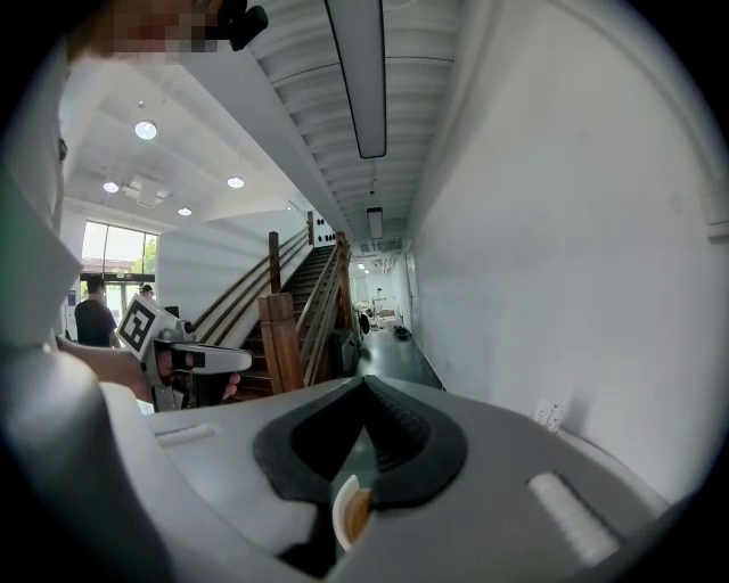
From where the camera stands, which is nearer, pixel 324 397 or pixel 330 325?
pixel 324 397

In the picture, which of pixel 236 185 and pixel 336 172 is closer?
pixel 336 172

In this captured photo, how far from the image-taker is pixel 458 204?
43.24 inches

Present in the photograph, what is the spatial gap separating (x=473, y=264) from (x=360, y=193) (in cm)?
185.3

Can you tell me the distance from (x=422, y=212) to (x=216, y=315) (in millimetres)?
3031

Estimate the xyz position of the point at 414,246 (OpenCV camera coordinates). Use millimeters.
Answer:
(925, -794, 2958)

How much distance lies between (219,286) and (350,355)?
2.14 m

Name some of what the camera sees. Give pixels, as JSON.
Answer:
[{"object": "drawer", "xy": [352, 514]}]

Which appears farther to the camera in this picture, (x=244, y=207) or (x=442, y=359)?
(x=244, y=207)

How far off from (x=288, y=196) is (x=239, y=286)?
16.507 ft

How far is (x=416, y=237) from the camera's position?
2679mm

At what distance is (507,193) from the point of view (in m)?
0.59

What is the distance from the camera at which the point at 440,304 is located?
5.987 feet

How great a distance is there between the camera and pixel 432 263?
6.500ft

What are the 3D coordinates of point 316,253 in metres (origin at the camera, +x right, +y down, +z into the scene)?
(-1.385, -1.122, 4.989)

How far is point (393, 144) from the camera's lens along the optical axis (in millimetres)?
1346

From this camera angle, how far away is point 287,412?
0.190 feet

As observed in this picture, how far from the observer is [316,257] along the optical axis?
15.368 feet
